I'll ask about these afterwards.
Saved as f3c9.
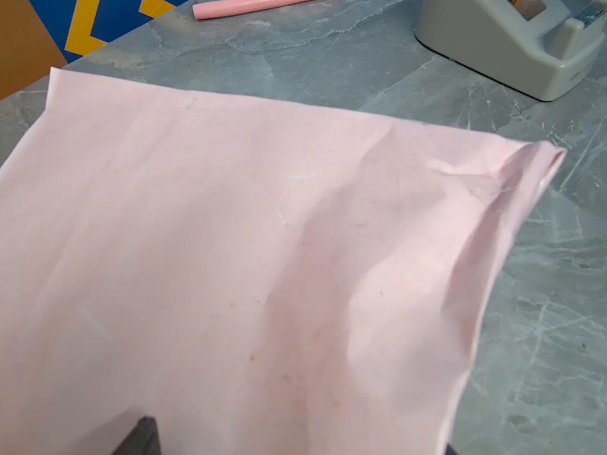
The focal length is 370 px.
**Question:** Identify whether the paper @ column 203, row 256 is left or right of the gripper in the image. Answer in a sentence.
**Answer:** In this image, the paper @ column 203, row 256 sits on the gripper's left.

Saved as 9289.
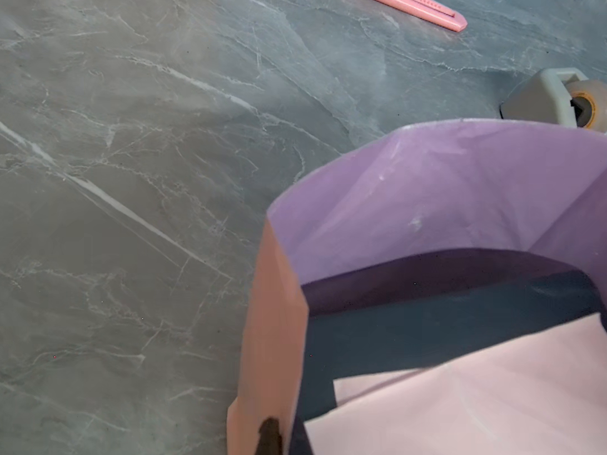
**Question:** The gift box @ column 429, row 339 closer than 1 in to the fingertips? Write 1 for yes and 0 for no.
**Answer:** 0

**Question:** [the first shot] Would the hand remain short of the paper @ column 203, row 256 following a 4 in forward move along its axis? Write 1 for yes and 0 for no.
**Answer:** 0

